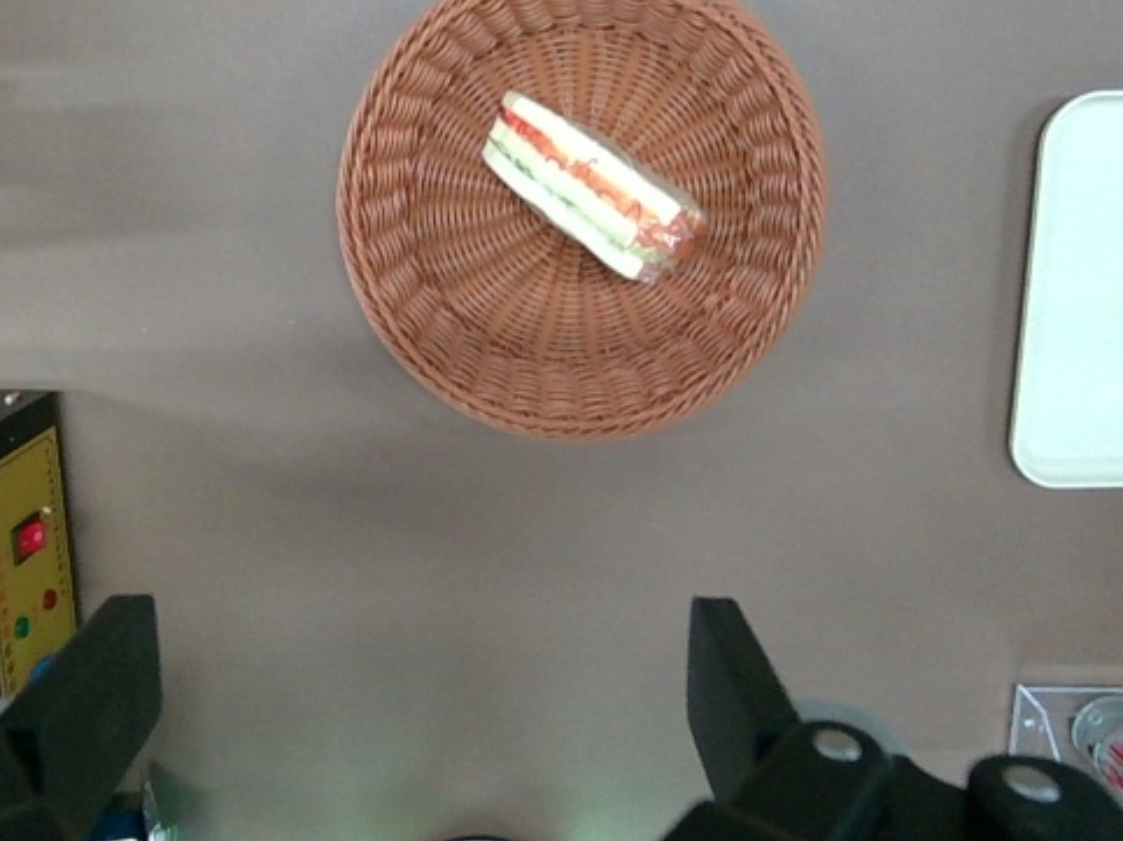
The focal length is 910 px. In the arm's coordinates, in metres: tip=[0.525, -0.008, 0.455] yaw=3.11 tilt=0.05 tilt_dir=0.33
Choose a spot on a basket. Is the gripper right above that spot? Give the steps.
Basket: pixel (488, 304)
Spot straight below the gripper: (508, 278)
Error right in the image ≈ -0.013 m
Error up in the image ≈ -0.016 m
Image right, in the arm's axes = (cos(yaw), sin(yaw)) = (cos(3.11), sin(3.11)) = (-1.000, 0.032)
Image up, in the arm's axes = (-sin(yaw), cos(yaw)) = (-0.032, -1.000)
Move = error right · image right + error up · image up = -0.013 · (-1.000, 0.032) + (-0.016) · (-0.032, -1.000) = (0.014, 0.016) m
New position = tip + move = (0.525, -0.008) + (0.014, 0.016) = (0.539, 0.008) m
Distance to move = √(0.014² + 0.016²) = 0.021 m
Lined up (within 0.02 m)? 0.021 ≥ 0.02, so no
